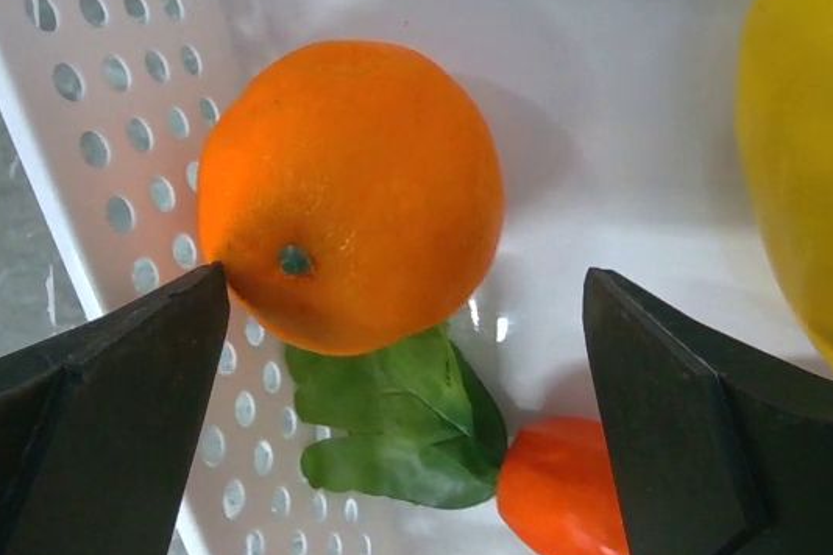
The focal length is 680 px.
- one word, left or right: which side of the red pepper is the orange at (350, 187) on in the picture?
- Left
- In the camera image, is the orange at (350, 187) up or down from the red pepper?
- Up
